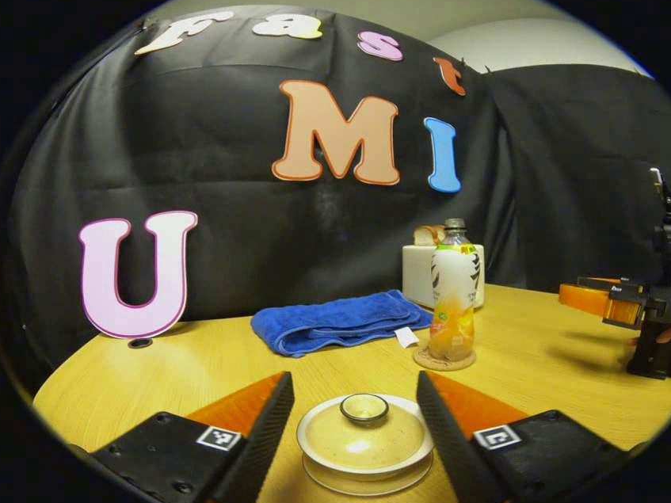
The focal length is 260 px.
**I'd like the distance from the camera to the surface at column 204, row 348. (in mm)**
392 millimetres.

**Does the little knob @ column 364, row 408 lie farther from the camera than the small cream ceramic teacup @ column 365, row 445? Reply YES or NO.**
YES.

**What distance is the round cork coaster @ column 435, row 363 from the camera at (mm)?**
298 millimetres.

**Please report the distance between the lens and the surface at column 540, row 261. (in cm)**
96.1 centimetres.

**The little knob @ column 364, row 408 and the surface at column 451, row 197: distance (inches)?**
35.6 inches.

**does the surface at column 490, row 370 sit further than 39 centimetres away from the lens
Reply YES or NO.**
NO.

